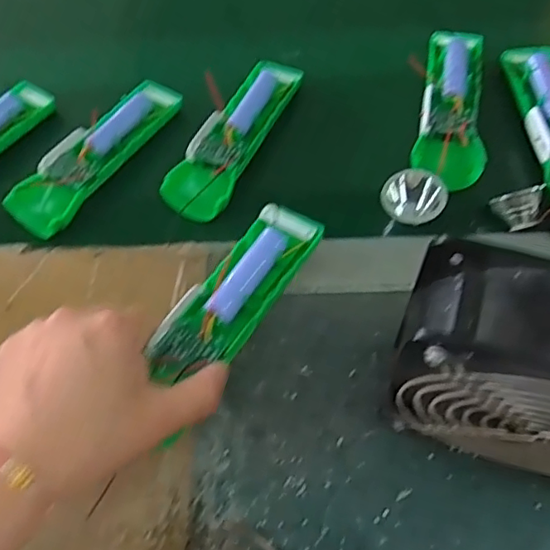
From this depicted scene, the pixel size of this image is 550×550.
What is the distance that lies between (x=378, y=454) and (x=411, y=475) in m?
0.02

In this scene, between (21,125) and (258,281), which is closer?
(258,281)

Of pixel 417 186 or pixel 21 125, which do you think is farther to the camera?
pixel 21 125

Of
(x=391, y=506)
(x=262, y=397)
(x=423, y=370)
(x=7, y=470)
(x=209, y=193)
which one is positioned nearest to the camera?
(x=7, y=470)

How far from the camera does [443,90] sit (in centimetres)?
43.3

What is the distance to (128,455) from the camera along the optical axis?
0.26m

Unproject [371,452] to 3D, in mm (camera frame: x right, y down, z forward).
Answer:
(58, 107, 349)

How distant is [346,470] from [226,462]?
7.3 centimetres

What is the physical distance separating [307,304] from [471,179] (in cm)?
15.0

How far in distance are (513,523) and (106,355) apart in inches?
9.62

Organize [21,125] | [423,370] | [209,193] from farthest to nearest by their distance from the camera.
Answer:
[21,125]
[209,193]
[423,370]

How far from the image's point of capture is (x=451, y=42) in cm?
45.5

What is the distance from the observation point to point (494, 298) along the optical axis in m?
0.25

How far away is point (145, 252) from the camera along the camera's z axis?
16.33 inches

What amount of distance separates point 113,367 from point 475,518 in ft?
0.73

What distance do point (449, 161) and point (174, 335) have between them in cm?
24.0

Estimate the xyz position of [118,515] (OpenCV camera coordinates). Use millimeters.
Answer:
(-91, 140, 337)

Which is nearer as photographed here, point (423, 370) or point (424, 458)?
point (423, 370)

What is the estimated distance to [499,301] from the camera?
246 mm

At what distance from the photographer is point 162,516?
33.6cm

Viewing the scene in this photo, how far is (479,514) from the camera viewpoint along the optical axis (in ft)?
1.09

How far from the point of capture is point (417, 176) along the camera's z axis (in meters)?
0.40

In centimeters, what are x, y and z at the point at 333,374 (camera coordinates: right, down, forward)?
(3.7, 6.4, 37.1)
